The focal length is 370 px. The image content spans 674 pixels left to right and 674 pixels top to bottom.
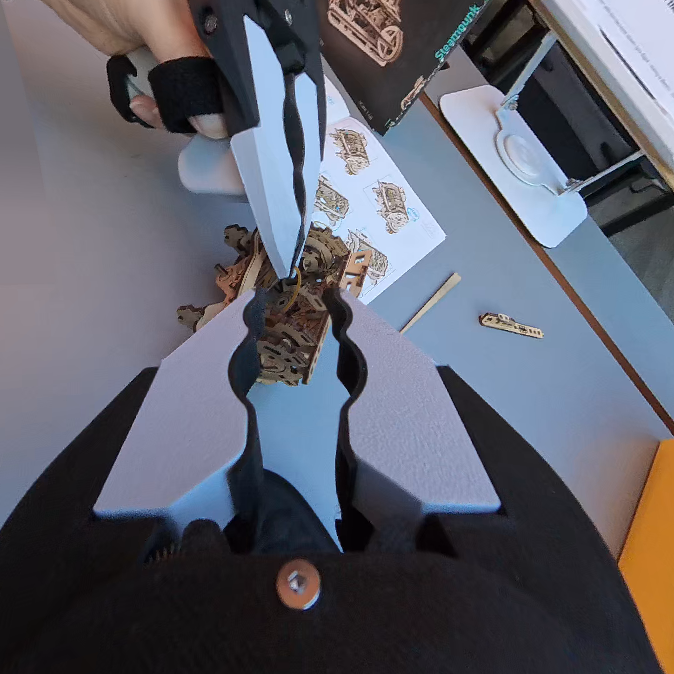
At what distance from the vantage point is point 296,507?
0.673ft

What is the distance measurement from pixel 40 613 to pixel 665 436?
0.562 metres

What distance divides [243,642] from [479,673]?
2.7 centimetres

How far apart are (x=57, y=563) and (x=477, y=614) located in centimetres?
5.9

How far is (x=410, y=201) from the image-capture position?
1.185 feet

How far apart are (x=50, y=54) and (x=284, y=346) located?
262 millimetres

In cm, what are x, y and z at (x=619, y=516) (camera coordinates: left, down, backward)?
(-24.6, 15.6, -36.4)

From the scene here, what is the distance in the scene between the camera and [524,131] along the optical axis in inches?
20.88

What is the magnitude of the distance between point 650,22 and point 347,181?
0.898ft

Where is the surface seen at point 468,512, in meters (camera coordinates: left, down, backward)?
(-0.021, 0.029, -0.067)

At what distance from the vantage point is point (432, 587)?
0.173 ft

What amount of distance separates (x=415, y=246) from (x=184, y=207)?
0.665ft

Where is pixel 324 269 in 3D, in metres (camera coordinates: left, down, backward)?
(0.008, -0.037, -0.198)

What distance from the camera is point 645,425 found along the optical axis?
0.436 m

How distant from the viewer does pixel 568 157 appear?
1.228 meters

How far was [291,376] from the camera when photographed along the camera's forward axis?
0.194 metres

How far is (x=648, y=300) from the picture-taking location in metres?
0.545

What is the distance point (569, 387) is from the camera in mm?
392
